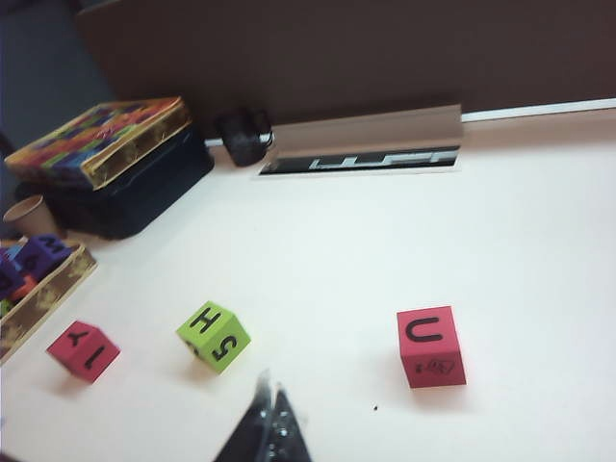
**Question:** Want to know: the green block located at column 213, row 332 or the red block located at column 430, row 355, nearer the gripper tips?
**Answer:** the red block

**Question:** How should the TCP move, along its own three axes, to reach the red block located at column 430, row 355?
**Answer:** right by 10.5 cm, then down by 20.6 cm, then forward by 20.3 cm

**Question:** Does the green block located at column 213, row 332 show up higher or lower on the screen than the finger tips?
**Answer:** higher

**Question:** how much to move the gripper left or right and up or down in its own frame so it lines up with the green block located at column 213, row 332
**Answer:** left by 10.6 cm, then down by 26.1 cm

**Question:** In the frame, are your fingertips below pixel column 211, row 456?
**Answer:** no

